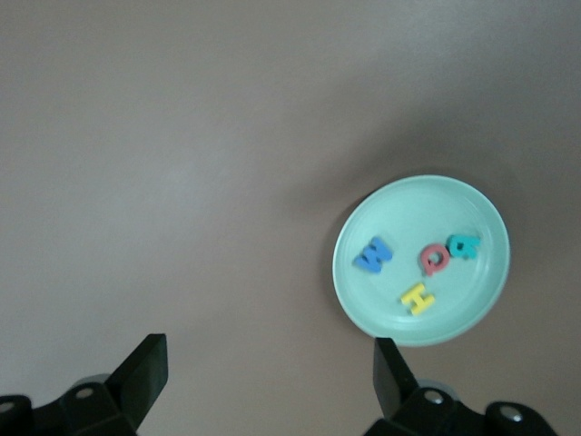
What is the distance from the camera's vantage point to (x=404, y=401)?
11.1 centimetres

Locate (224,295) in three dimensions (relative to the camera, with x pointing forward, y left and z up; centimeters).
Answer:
(42.7, 8.3, -9.0)

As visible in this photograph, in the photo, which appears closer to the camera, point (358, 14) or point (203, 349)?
point (358, 14)

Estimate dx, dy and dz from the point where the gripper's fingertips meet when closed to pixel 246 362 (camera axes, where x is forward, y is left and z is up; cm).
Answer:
(28.4, 5.0, -11.8)

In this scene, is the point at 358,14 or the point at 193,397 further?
the point at 193,397

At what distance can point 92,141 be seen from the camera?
15.11 inches

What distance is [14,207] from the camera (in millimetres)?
398

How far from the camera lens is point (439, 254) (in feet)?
1.355

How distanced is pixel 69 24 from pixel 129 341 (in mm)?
363

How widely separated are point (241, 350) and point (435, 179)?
1.011 feet

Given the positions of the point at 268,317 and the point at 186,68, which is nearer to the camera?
the point at 186,68

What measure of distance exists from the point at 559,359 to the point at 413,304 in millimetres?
218

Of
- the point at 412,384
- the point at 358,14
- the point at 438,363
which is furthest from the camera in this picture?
the point at 438,363

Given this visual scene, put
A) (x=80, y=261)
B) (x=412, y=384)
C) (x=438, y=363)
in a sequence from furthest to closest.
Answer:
(x=438, y=363)
(x=80, y=261)
(x=412, y=384)

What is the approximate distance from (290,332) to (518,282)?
29.0cm

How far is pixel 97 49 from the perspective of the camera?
14.32 inches

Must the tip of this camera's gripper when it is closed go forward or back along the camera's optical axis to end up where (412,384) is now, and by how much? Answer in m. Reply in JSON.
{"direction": "back", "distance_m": 0.049}

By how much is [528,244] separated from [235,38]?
41.1cm

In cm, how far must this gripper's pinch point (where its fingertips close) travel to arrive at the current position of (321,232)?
25.7

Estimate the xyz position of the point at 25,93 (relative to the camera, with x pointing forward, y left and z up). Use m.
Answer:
(0.372, 0.285, 0.137)

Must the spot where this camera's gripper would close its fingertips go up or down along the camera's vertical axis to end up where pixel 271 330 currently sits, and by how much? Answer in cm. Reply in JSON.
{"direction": "down", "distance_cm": 7.3}

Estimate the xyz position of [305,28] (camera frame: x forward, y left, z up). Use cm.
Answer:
(36.3, -1.3, 20.1)

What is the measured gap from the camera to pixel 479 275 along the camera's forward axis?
16.39 inches

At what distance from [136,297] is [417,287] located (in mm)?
339

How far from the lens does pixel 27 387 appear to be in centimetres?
45.0

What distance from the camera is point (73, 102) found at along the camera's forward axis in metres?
0.375

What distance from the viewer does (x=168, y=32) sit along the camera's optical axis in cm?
36.1
